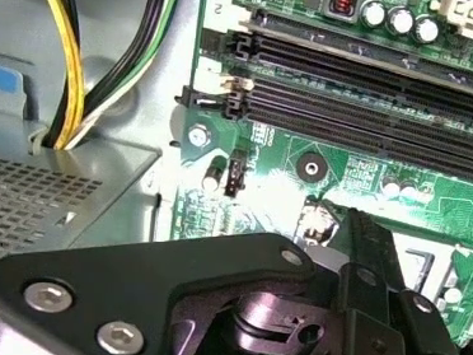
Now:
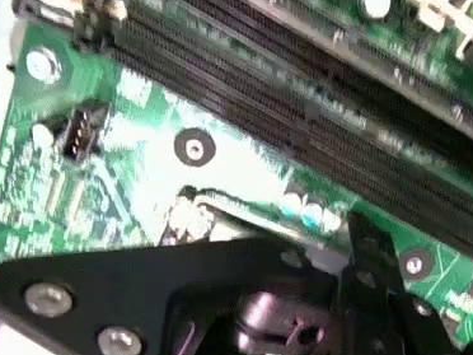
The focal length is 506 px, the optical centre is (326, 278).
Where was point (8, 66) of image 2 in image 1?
[170, 143]
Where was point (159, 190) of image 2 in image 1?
[291, 204]
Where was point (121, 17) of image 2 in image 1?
[250, 88]
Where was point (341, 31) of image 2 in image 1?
[405, 56]
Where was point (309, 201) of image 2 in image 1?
[403, 186]
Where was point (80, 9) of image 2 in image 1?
[229, 91]
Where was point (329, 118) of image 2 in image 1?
[407, 120]
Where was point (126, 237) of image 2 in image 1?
hidden
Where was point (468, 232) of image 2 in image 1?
out of view
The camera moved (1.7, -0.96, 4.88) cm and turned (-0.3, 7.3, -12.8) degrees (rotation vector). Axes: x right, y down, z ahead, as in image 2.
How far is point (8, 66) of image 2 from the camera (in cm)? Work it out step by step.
Same point in image 1: (170, 143)
Lens distortion: too large to triangulate
Depth: about 14.2 cm
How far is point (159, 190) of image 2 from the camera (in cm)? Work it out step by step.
Same point in image 1: (291, 204)
Lens distortion: small
With the camera's turn undone = (291, 204) rotated by (0.3, -7.3, 12.8) degrees = (244, 187)
Parallax in x = 244 - 159 = 85 px
Pixels from centre = 244 - 326 = -82 px
Depth = (focal length * move right - pixels from centre * move ahead) / parallax = (506 * 1.7 - (-82) * 4.88) / 85 = (860.2 - (-400.16)) / 85 = 1260.36 / 85 = 14.8 cm
